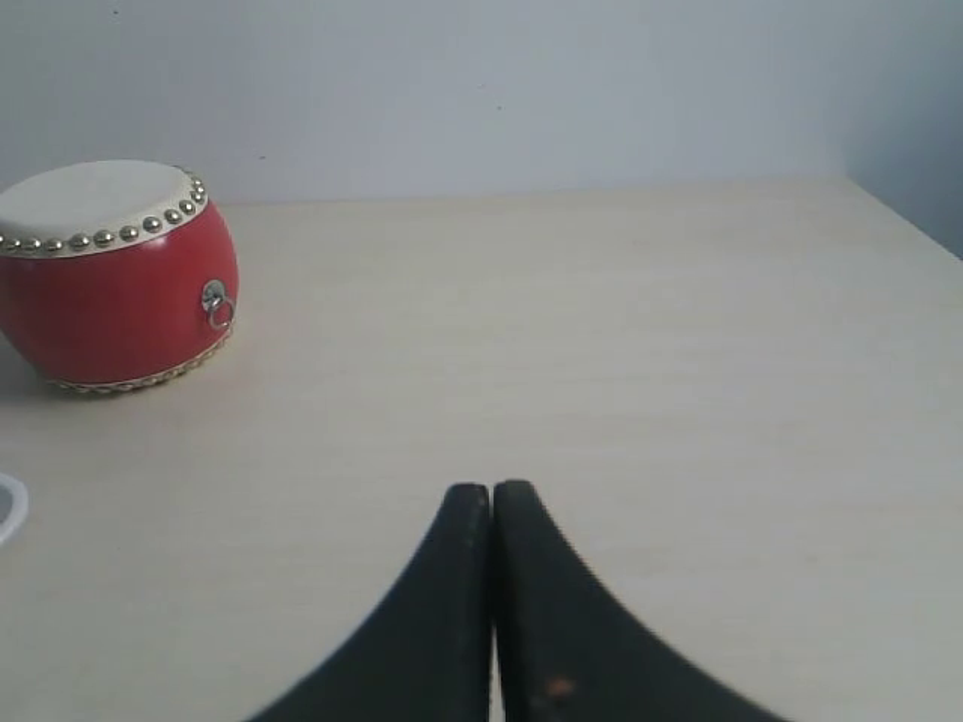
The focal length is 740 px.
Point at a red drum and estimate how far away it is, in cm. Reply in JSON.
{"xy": [113, 279], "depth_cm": 38.6}
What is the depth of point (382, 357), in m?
0.469
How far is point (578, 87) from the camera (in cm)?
64.2
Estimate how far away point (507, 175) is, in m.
0.684
